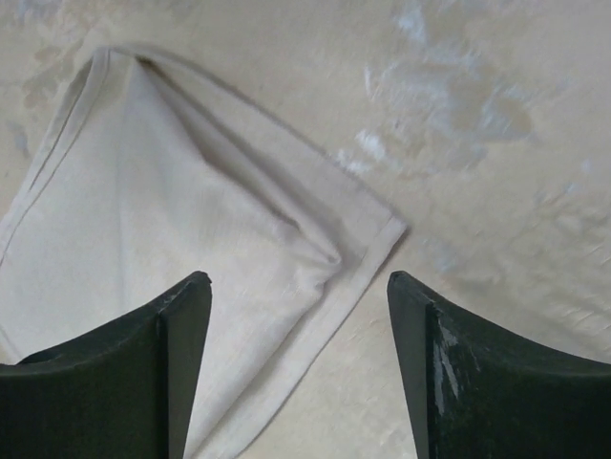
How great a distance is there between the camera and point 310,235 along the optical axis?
25.0 cm

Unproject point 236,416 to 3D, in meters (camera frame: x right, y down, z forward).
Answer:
(-0.044, 0.118, 0.260)

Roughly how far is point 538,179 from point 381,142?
3.31 inches

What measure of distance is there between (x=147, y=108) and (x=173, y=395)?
0.245 m

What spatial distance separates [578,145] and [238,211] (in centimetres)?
19.2

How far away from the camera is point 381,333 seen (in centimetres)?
23.4

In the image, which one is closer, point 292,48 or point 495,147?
point 495,147

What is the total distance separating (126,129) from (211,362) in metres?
0.178

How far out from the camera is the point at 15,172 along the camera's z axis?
341mm

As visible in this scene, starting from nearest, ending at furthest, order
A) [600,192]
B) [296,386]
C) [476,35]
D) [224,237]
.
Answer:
[600,192], [476,35], [296,386], [224,237]

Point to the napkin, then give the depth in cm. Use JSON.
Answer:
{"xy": [158, 220], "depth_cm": 28.8}

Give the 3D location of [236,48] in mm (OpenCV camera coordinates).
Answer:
(-46, -120, 275)

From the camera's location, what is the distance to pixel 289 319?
251 mm

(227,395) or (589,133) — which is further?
(227,395)

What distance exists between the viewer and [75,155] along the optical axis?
318 mm

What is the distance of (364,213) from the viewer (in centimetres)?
24.0

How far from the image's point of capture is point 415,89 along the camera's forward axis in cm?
23.4

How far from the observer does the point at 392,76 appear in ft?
0.785
